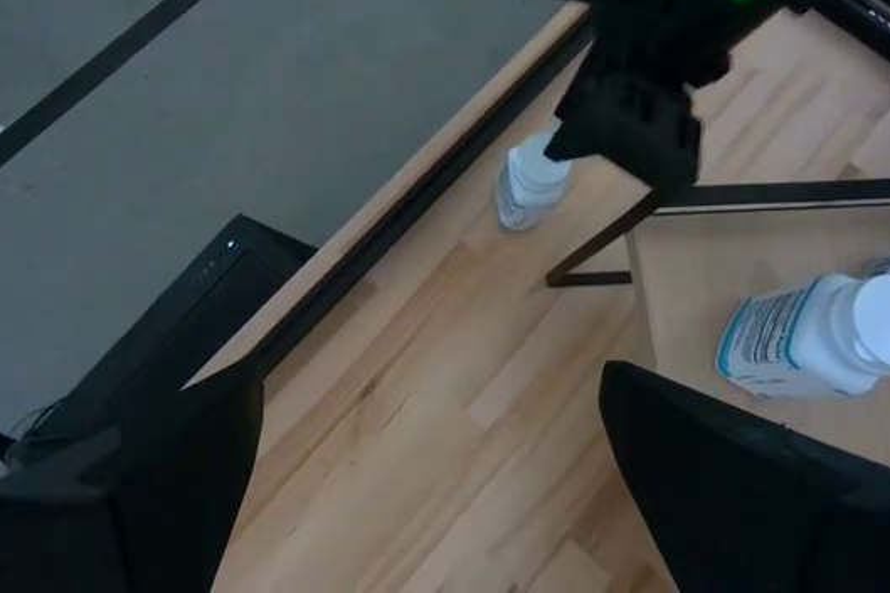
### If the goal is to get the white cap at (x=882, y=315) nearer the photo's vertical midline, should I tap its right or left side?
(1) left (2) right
(2)

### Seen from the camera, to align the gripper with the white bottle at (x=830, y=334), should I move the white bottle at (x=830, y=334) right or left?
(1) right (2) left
(2)

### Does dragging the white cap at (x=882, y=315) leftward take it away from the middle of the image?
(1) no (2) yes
(1)

